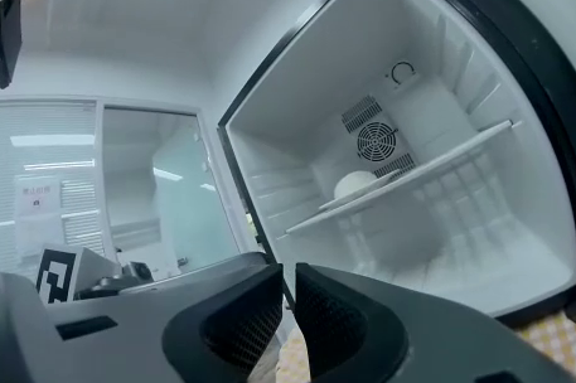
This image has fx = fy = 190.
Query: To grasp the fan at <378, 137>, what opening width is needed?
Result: Approx. 8.0 cm
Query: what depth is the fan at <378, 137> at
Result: Approx. 36.2 cm
